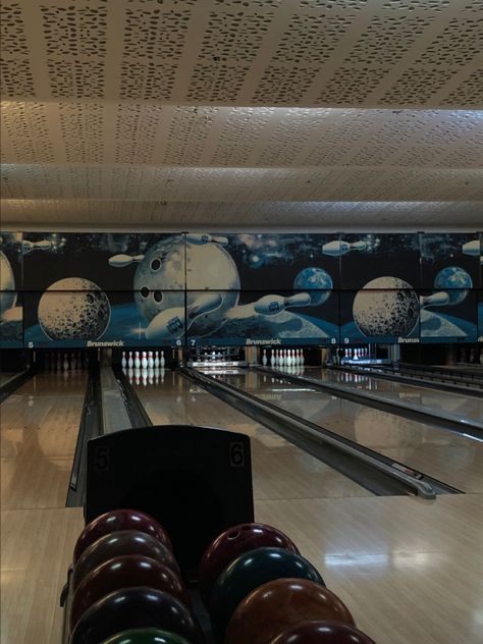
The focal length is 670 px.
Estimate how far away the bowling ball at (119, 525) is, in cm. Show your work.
Edges: (73, 553), (170, 541)
True size ≈ 28.1 cm
Size in the image = √((170 − 73)² + (553 − 541)²) = 98 px
Depth = focal length × true size ÷ size in the image = 670 × 28.1 ÷ 98 = 192.1 cm
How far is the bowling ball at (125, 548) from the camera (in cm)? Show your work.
Edges: (72, 569), (173, 554)
True size ≈ 26.6 cm
Size in the image = √((173 − 72)² + (569 − 554)²) = 102 px
Depth = focal length × true size ÷ size in the image = 670 × 26.6 ÷ 102 = 174.7 cm
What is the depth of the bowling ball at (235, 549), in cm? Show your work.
Edges: (200, 592), (292, 541)
True size ≈ 29.1 cm
Size in the image = √((292 − 200)² + (592 − 541)²) = 105 px
Depth = focal length × true size ÷ size in the image = 670 × 29.1 ÷ 105 = 185.7 cm
